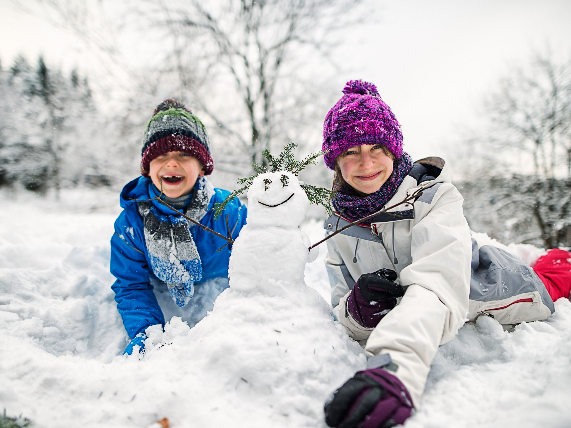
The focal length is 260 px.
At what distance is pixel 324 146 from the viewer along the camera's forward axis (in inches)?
75.8

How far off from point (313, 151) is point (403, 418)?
7276mm

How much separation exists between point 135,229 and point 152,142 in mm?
784

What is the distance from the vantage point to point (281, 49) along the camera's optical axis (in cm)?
745

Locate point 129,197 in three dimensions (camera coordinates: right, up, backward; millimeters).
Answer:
(-1410, 147, -2365)

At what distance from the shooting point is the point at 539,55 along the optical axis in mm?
6254

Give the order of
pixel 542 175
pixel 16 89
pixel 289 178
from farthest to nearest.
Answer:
pixel 16 89 → pixel 542 175 → pixel 289 178

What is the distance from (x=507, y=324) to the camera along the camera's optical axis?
1777 millimetres

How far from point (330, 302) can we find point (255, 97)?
21.8ft

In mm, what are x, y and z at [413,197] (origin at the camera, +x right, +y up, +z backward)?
(704, 89, -1435)

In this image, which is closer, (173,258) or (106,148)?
(173,258)

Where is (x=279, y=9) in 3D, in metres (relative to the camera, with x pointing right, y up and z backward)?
(-0.15, 5.58, -7.14)

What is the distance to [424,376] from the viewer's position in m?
0.95

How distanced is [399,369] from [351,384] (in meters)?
0.19

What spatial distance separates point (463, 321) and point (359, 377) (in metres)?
0.71

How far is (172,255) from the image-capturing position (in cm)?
218

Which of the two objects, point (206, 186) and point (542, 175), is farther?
point (542, 175)

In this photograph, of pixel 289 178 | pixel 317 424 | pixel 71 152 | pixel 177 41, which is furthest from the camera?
pixel 71 152

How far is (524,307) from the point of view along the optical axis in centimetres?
169

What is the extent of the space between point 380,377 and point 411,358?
0.17 meters

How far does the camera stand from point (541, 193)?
571cm

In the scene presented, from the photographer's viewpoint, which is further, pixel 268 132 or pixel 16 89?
pixel 16 89

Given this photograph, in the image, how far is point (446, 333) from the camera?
115 centimetres
